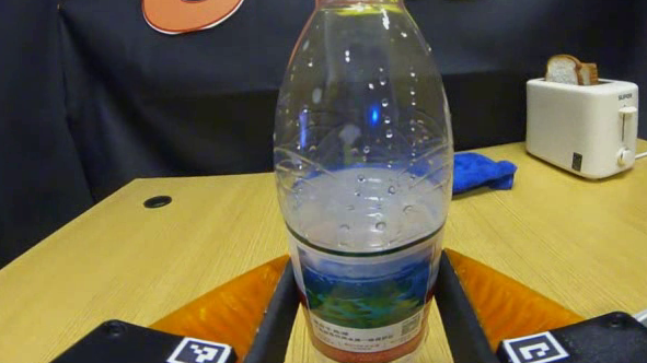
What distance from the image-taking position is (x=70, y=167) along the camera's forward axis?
67.9cm

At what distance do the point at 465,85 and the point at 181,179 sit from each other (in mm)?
591

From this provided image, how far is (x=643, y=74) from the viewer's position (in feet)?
1.589

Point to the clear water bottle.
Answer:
[362, 174]

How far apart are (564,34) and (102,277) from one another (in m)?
0.858

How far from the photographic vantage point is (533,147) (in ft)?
1.681

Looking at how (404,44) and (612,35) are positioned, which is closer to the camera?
(404,44)

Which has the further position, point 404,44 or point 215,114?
point 215,114

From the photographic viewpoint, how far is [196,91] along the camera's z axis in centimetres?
65.4

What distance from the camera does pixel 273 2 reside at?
22.90 inches

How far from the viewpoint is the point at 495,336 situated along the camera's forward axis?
0.291ft

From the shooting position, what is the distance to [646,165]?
394 mm

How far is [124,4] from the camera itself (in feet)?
1.966

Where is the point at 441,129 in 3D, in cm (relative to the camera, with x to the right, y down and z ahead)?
(3.5, -1.7, 9.9)

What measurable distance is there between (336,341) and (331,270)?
0.048 metres

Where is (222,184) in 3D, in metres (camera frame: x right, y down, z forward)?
(-0.185, 0.011, 0.629)

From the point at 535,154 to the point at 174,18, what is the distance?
0.760m

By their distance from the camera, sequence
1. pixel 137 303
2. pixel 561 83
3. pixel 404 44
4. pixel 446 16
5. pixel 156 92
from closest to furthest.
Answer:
pixel 404 44 < pixel 137 303 < pixel 561 83 < pixel 446 16 < pixel 156 92
